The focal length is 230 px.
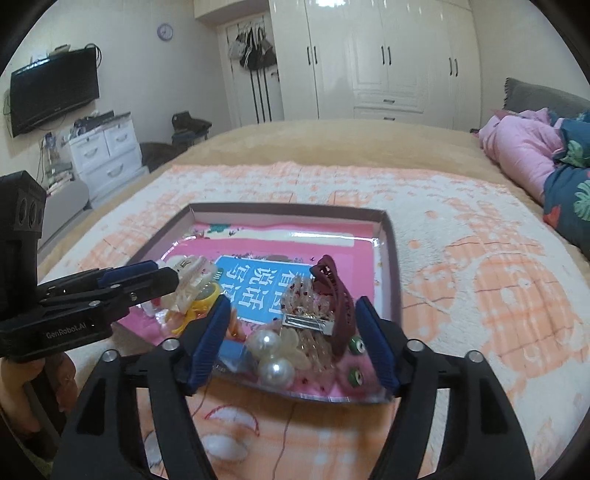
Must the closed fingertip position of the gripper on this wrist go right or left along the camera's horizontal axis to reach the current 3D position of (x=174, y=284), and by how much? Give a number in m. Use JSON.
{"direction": "left", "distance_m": 0.086}

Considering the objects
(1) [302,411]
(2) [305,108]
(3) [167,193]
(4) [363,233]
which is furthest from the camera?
(2) [305,108]

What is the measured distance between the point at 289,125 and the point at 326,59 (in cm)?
142.7

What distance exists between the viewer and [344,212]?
0.28 metres

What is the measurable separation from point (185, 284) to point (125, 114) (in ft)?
5.40

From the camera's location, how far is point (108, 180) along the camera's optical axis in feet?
3.46

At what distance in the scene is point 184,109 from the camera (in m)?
2.02

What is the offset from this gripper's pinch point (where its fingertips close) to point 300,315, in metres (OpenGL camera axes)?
(0.005, -0.020, -0.043)

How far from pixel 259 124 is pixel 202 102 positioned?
1.56m

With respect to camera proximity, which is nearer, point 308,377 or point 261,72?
point 308,377

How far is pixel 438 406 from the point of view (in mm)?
109

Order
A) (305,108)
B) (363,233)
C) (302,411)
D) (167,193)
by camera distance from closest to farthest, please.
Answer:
(302,411) < (363,233) < (167,193) < (305,108)

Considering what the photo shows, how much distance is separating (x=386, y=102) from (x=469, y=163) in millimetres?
1894

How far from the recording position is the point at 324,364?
141 millimetres

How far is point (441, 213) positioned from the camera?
11.98 inches

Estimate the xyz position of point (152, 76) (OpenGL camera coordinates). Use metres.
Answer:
(-1.370, 1.630, -1.430)

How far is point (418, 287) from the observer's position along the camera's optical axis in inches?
8.12

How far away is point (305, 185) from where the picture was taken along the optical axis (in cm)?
41.8

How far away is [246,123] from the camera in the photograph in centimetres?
297.9

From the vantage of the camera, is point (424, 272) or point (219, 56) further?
point (219, 56)

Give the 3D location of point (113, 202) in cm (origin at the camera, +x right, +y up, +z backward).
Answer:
(-55.2, 12.5, -52.6)

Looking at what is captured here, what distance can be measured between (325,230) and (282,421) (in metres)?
0.23

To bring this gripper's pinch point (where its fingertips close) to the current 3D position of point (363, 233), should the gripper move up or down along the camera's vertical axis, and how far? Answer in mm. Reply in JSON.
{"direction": "up", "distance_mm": 49}

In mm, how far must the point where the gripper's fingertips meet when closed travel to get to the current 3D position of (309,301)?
60

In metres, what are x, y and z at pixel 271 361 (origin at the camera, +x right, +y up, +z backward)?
(-0.014, -0.077, -0.134)

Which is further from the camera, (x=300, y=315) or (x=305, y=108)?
(x=305, y=108)

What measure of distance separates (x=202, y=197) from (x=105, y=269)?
31.5 centimetres
